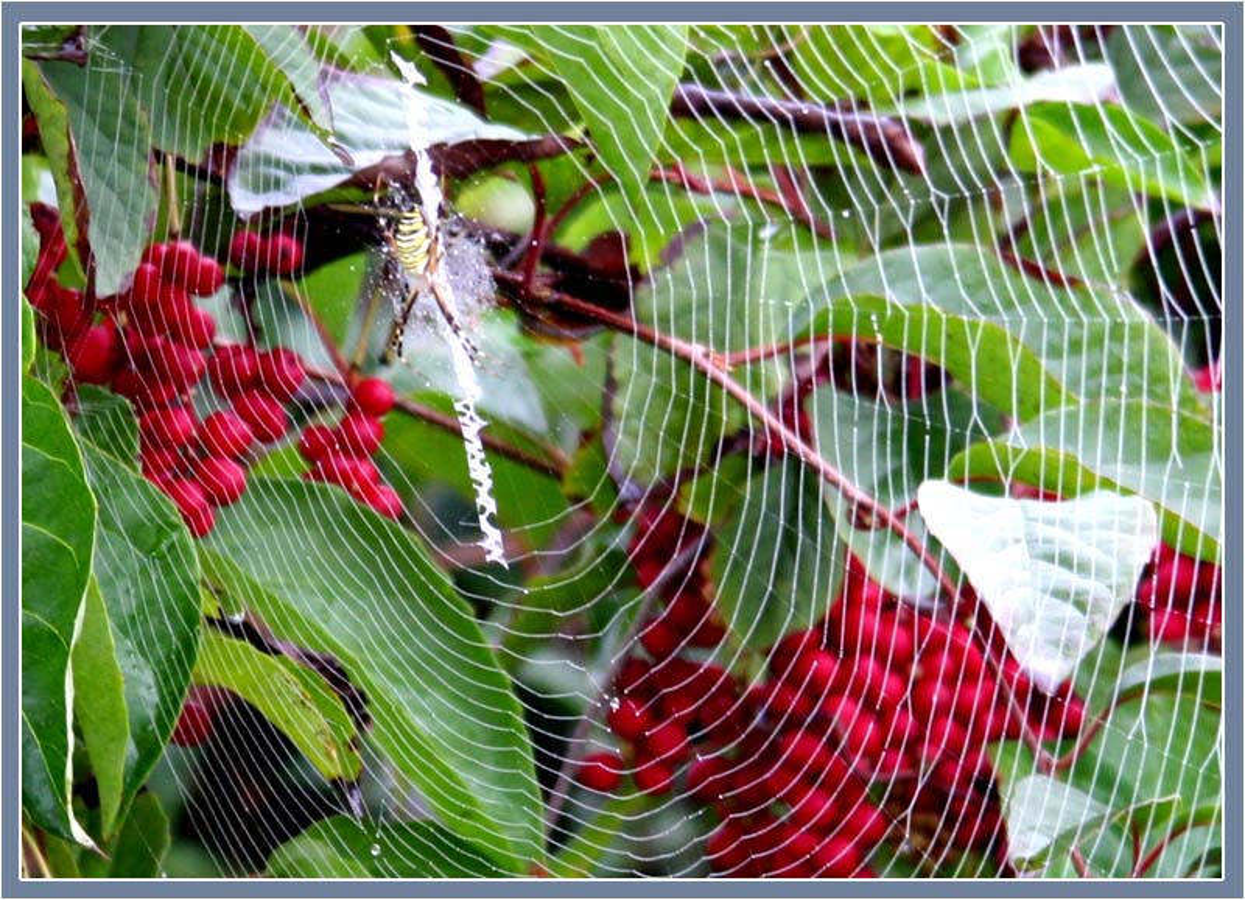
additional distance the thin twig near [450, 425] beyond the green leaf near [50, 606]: 2.4 in
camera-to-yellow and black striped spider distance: 15.9 in
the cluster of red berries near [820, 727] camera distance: 15.0 in
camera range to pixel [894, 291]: 16.1 in
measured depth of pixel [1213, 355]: 16.2 in
